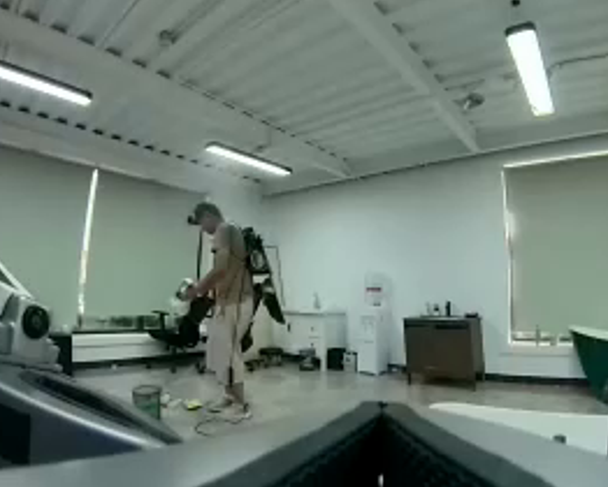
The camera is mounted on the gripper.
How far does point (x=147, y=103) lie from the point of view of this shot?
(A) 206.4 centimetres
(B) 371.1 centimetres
(B) 371.1 centimetres
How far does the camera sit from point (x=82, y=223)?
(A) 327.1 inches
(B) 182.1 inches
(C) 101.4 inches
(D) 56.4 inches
(B) 182.1 inches
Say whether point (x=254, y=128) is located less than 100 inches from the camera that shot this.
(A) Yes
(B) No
(B) No
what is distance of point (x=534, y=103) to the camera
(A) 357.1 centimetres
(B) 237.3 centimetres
(B) 237.3 centimetres
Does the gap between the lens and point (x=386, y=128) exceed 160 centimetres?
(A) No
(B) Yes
(B) Yes
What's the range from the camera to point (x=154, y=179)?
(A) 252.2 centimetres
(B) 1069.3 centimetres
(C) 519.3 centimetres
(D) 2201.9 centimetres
(C) 519.3 centimetres
